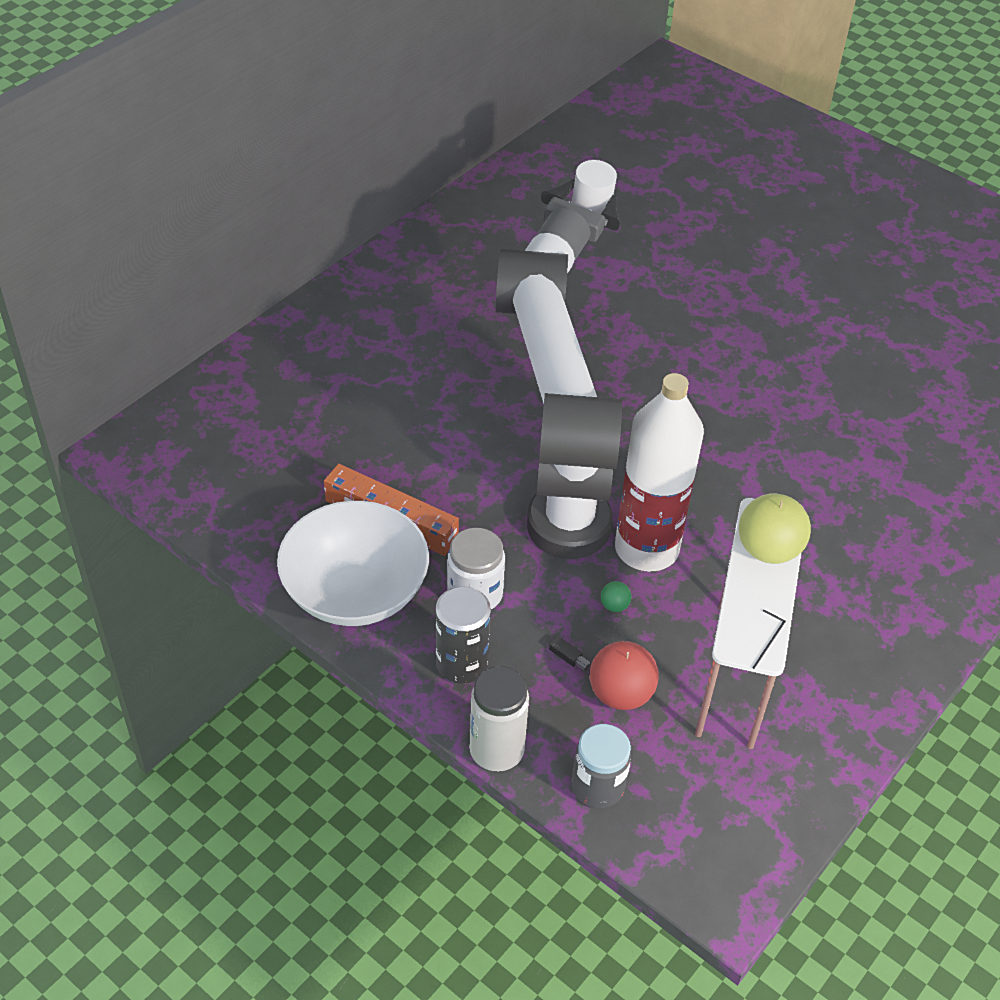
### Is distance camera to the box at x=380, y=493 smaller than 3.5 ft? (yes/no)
No.

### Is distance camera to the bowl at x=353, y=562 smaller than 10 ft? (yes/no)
Yes.

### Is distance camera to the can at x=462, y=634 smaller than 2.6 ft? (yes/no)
No.

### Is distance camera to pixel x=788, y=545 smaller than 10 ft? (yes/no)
Yes.

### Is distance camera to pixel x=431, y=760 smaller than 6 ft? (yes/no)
No.

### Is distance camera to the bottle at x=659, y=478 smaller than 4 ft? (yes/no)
No.

